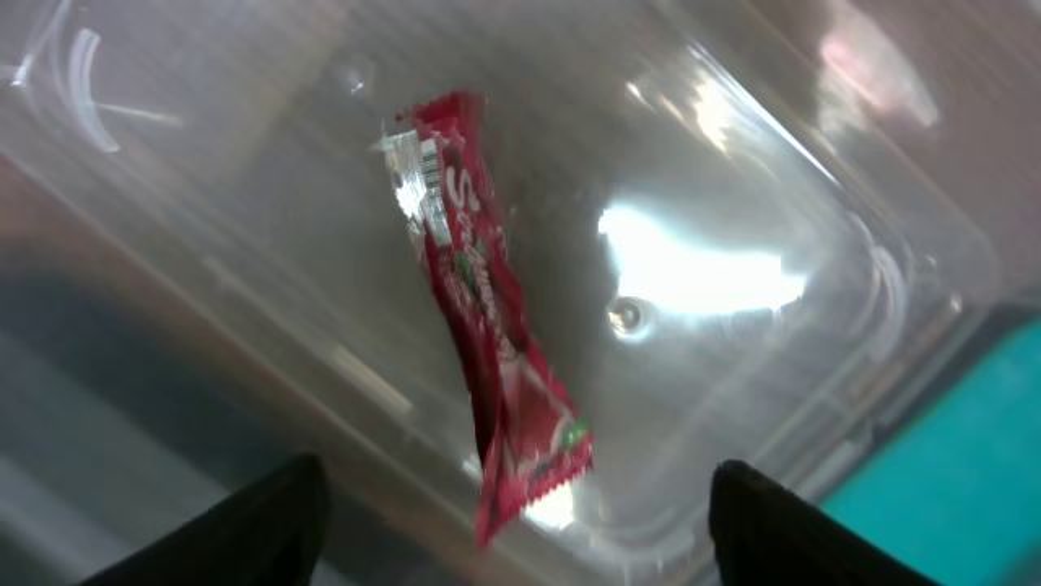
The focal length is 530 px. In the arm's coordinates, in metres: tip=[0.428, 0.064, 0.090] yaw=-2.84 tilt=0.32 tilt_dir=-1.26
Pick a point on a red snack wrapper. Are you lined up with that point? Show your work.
Red snack wrapper: pixel (488, 358)
Going straight down, the gripper lands at: (519, 386)
Error right in the image: about -0.009 m
Error up in the image: about 0.009 m
Image right, in the arm's axes = (cos(yaw), sin(yaw)) = (cos(-2.84), sin(-2.84)) = (-0.955, -0.297)
Image up, in the arm's axes = (-sin(yaw), cos(yaw)) = (0.297, -0.955)
Move = error right * image right + error up * image up = -0.009 * (-0.955, -0.297) + 0.009 * (0.297, -0.955) = (0.011, -0.006) m
New position = tip + move = (0.428, 0.064) + (0.011, -0.006) = (0.439, 0.058) m
Length of the move = sqrt(0.011^2 + (-0.006)^2) = 0.013 m
Lined up (within 0.02 m)? 0.013 < 0.02, so yes
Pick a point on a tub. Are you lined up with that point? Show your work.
Tub: pixel (848, 244)
Going straight down, the gripper lands at: (519, 386)
Error right in the image: about 0.111 m
Error up in the image: about 0.040 m
Image right, in the arm's axes = (cos(yaw), sin(yaw)) = (cos(-2.84), sin(-2.84)) = (-0.955, -0.297)
Image up, in the arm's axes = (-sin(yaw), cos(yaw)) = (0.297, -0.955)
Move = error right * image right + error up * image up = 0.111 * (-0.955, -0.297) + 0.040 * (0.297, -0.955) = (-0.094, -0.071) m
New position = tip + move = (0.428, 0.064) + (-0.094, -0.071) = (0.334, -0.007) m
Length of the move = sqrt((-0.094)^2 + (-0.071)^2) = 0.118 m
Lined up (within 0.02 m)? 0.118 >= 0.02, so no
